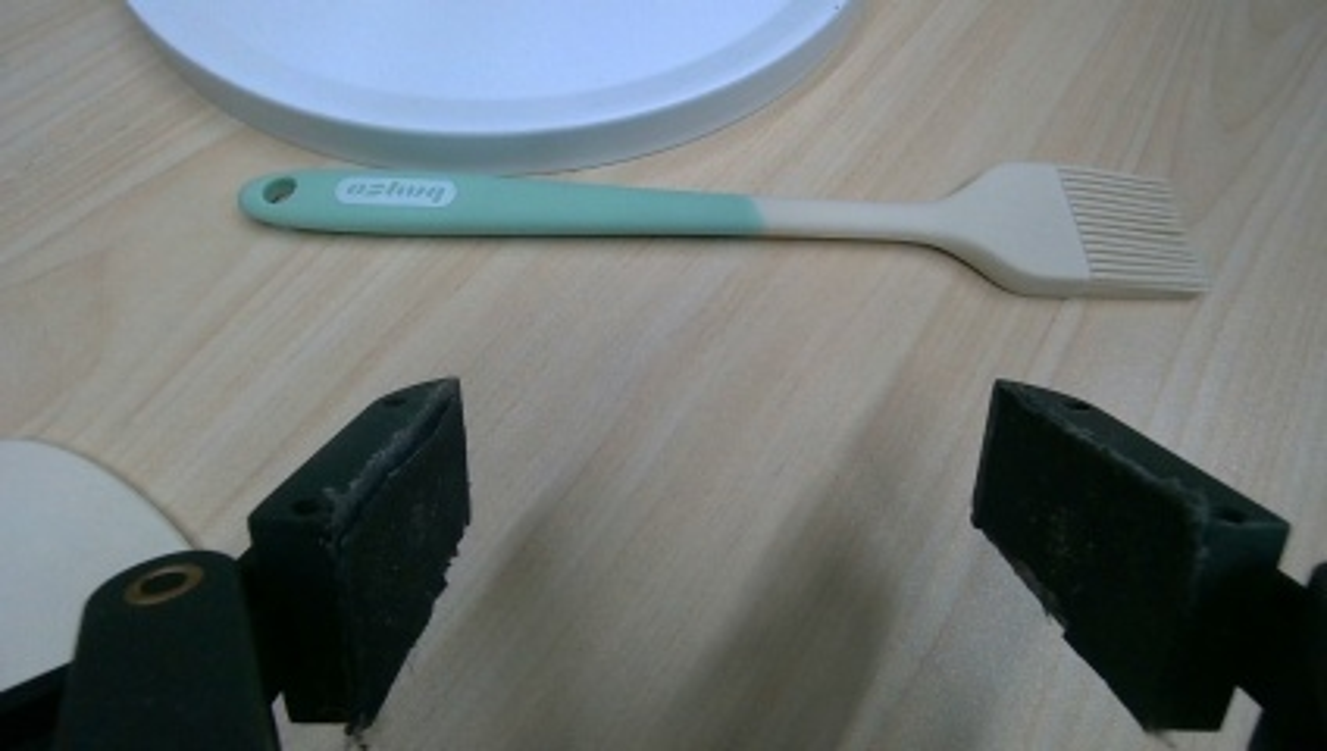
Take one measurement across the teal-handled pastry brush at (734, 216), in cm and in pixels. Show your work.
Real size ≈ 20.2 cm
Edge pixels: (239, 197), (1183, 235)
Size in the image = √((1183 - 239)² + (235 - 197)²) = 945 px
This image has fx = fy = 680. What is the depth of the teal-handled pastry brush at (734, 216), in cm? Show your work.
Depth = focal length · real size / size in the image = 680 · 20.2 / 945 = 14.5 cm
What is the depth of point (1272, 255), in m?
0.152
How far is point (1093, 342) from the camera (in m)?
0.140
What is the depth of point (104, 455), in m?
0.122
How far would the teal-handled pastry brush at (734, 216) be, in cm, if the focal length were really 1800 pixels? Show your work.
Depth = focal length · real size / size in the image = 1800 · 20.2 / 945 = 38.5 cm
